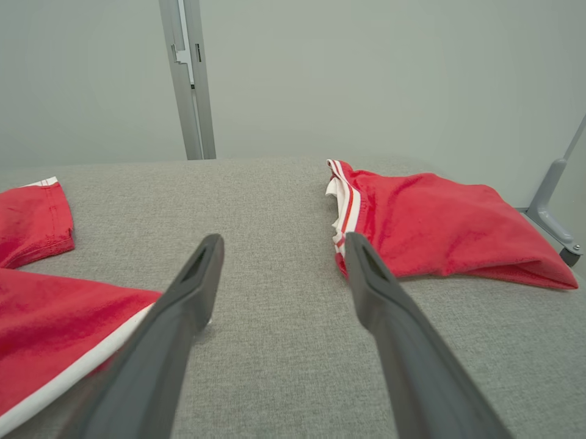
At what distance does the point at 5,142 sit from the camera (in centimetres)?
66.3

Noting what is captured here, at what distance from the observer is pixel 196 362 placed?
18.8cm

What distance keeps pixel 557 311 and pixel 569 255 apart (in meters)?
0.860

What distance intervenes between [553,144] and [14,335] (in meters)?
1.136

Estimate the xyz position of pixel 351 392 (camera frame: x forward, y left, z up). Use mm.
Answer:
(185, -36, -105)

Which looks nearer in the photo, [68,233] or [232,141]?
[68,233]

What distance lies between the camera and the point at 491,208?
0.980 ft

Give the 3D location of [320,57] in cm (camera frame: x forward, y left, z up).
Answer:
(66.7, -6.1, 36.0)

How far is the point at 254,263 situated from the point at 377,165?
29.3cm

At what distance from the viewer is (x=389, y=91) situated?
723 mm

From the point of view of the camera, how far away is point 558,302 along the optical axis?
25.4cm

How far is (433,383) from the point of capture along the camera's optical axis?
0.062 m

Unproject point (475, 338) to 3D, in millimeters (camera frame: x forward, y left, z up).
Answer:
(220, -129, -84)

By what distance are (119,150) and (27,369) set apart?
67.6 centimetres

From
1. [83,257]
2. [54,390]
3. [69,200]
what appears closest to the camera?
[54,390]

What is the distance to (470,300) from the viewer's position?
0.246m

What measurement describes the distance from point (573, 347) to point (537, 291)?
2.06 inches

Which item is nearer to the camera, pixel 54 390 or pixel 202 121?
pixel 54 390

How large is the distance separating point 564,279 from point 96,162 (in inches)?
34.62

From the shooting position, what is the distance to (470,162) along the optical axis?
33.64 inches

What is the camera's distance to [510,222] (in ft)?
0.943

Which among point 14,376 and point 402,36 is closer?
point 14,376

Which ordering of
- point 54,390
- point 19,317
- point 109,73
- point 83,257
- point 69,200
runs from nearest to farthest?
point 54,390, point 19,317, point 83,257, point 69,200, point 109,73
